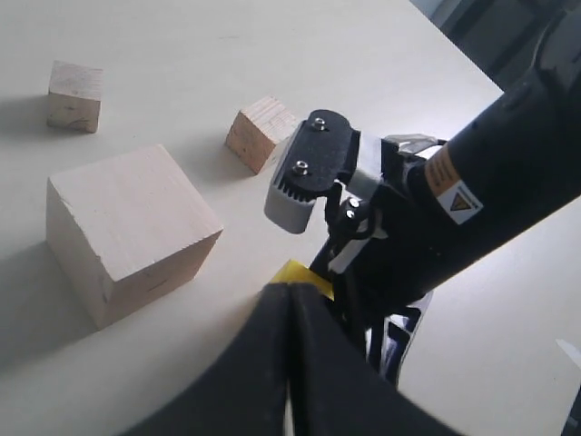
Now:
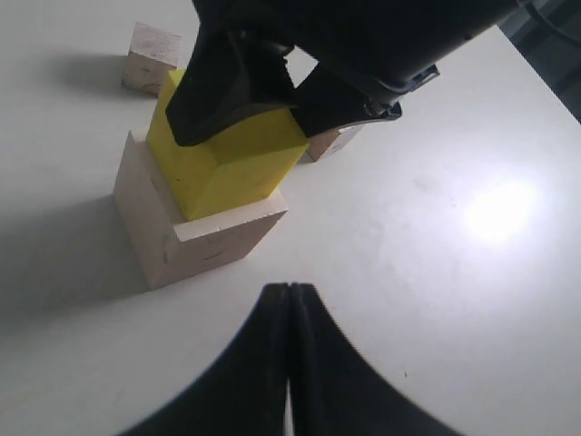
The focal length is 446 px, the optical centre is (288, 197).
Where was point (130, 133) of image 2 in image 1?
[49, 179]
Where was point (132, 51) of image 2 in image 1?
[51, 91]
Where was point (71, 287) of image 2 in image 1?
[14, 340]
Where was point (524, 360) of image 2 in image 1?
[478, 335]
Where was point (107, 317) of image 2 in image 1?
[55, 364]
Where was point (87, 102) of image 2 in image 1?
[12, 148]
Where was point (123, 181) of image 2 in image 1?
[54, 225]
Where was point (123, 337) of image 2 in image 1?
[74, 381]
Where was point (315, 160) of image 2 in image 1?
[256, 173]
